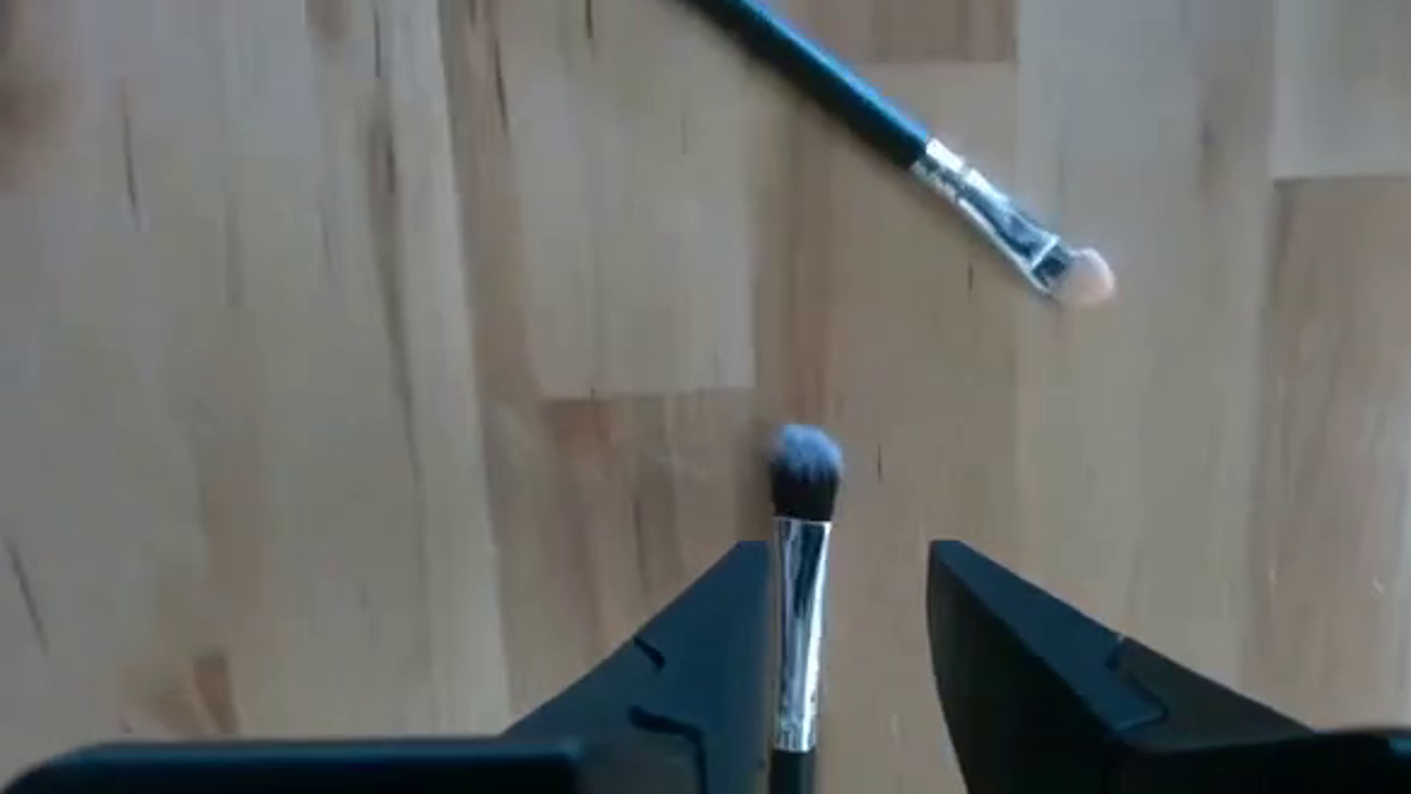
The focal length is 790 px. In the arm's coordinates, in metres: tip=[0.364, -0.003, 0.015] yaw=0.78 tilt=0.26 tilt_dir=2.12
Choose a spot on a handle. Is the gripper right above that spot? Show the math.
Handle: at (792, 652)
Spot straight below the gripper: (843, 537)
Offset right in the picture ~ -0.008 m
Offset up in the picture ~ -0.018 m
Picture right, in the arm's axes = (cos(yaw), sin(yaw)) = (cos(0.78), sin(0.78)) = (0.711, 0.703)
Picture up, in the arm's axes = (-sin(yaw), cos(yaw)) = (-0.703, 0.711)
Move = offset right * picture right + offset up * picture up = -0.008 * (0.711, 0.703) + (-0.018) * (-0.703, 0.711) = (0.007, -0.018) m
New position = tip + move = (0.364, -0.003) + (0.007, -0.018) = (0.371, -0.021) m
Length of the move = sqrt(0.007**2 + (-0.018)**2) = 0.019 m
Lined up (within 0.02 m)? 0.019 < 0.02, so yes
